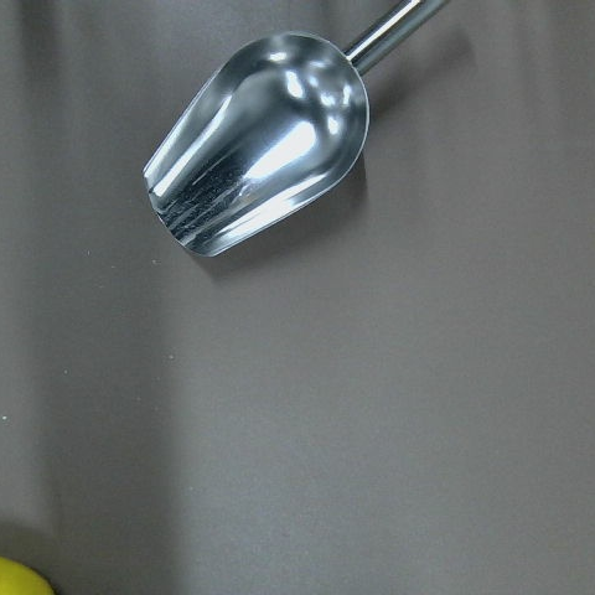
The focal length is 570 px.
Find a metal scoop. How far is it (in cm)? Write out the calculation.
Location: (262, 136)
Edge pixels: (237, 53), (356, 161)
Apparent size = √((356 − 237)² + (161 − 53)²) = 161 px
Physical size ≈ 9.4 cm
Distance = focal length × physical size / apparent size = 570 × 9.4 / 161 = 33.3 cm
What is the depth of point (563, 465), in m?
0.365
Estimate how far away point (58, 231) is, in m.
0.377
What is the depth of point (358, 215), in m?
0.369
